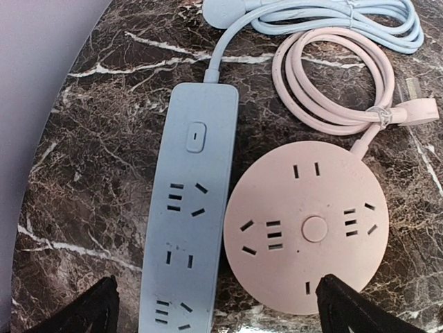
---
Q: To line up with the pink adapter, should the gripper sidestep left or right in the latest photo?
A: right
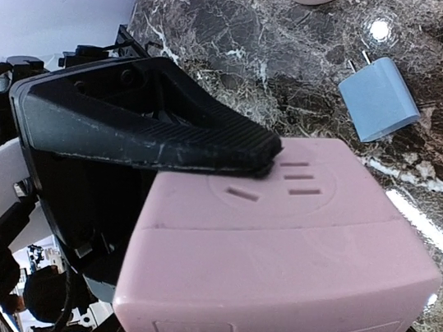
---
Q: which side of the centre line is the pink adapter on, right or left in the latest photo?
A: right
